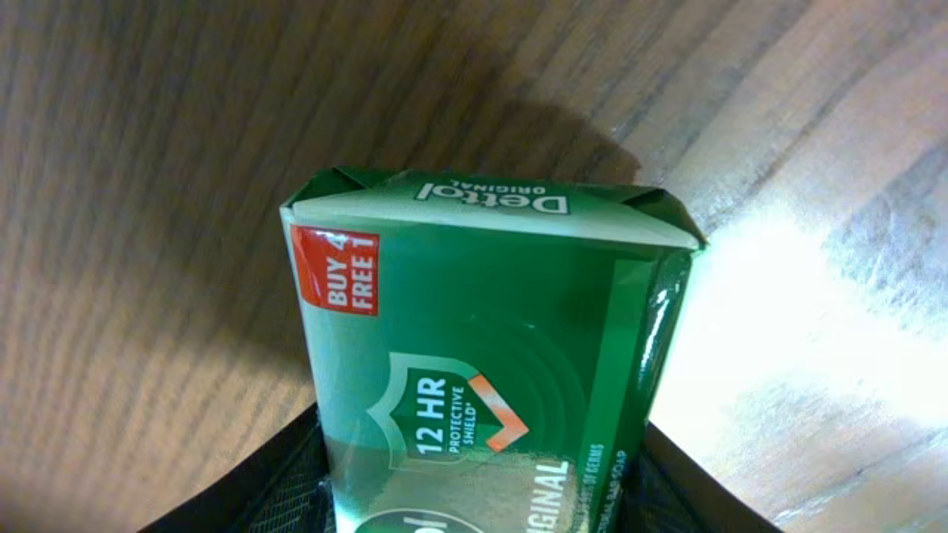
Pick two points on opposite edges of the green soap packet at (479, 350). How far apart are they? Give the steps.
Actual size ~ 4.7 cm
Endpoints: (308, 350), (667, 350)
Size in the image = 667 - 308 = 359 px
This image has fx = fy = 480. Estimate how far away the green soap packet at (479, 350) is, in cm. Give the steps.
Distance = focal length * actual size / size in the image = 480 * 4.7 / 359 = 6.3 cm
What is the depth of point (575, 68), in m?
0.074
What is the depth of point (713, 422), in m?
0.102
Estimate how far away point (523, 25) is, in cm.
7.2
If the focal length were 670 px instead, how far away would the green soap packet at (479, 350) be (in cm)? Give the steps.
Distance = focal length * actual size / size in the image = 670 * 4.7 / 359 = 8.8 cm
